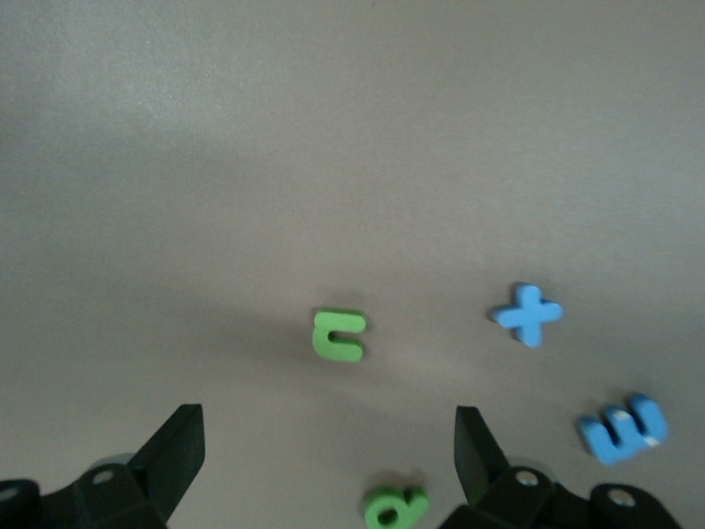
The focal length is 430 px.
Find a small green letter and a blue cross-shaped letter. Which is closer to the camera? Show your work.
Small green letter: pixel (390, 507), depth ≈ 22.0 cm
Blue cross-shaped letter: pixel (524, 316), depth ≈ 20.0 cm
Comparison: 20.0 < 22.0
Answer: blue cross-shaped letter
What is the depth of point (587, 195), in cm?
19.7
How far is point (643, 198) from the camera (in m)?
0.197
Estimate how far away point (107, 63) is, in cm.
18.6
